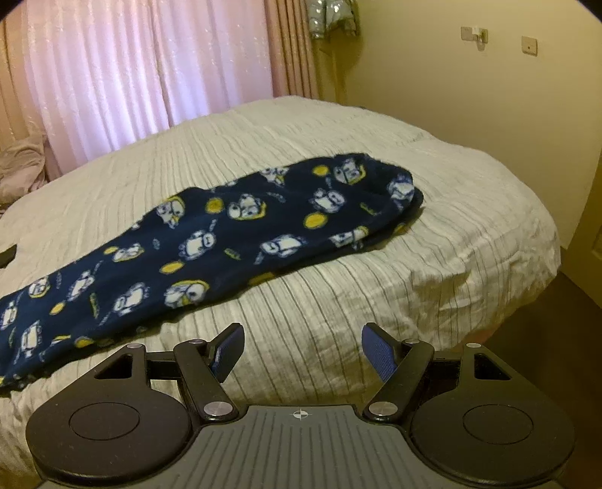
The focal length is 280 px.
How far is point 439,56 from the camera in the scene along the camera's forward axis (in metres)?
1.202

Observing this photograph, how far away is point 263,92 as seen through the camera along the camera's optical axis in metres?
1.902

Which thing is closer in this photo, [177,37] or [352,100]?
[177,37]

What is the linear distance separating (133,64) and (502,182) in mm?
2186

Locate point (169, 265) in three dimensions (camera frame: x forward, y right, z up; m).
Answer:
(0.335, -0.173, -0.007)

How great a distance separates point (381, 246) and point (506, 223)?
22.9 centimetres

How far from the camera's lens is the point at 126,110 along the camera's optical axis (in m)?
1.496

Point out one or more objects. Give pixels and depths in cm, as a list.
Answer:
- cream wall (470, 94): 116.7 cm

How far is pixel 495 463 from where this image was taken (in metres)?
0.033

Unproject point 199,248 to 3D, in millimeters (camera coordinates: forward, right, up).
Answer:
(359, -138, 16)

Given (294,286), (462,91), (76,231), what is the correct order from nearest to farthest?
(294,286) → (76,231) → (462,91)

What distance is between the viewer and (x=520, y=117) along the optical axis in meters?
0.953

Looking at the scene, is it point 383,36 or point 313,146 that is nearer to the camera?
point 313,146

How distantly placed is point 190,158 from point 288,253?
67.7 centimetres

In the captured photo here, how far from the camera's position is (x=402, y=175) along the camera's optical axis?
0.394m

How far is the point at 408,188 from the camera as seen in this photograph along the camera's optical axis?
382mm

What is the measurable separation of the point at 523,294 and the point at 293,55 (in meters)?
2.237

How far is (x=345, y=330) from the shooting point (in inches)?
10.54
